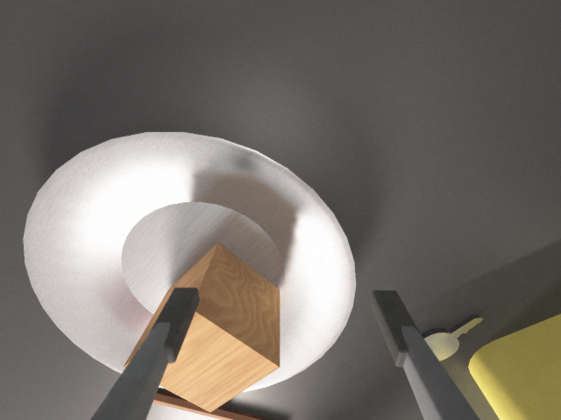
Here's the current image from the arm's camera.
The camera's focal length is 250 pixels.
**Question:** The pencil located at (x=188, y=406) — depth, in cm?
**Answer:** 19.6 centimeters.

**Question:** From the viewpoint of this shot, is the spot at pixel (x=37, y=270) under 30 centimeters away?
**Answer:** Yes.

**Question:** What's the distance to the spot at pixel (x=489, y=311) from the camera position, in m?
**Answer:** 0.164 meters.

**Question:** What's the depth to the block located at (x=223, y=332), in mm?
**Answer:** 100 millimeters.

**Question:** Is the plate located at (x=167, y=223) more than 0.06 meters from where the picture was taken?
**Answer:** Yes.

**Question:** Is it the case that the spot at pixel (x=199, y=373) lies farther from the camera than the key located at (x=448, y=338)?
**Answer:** No.

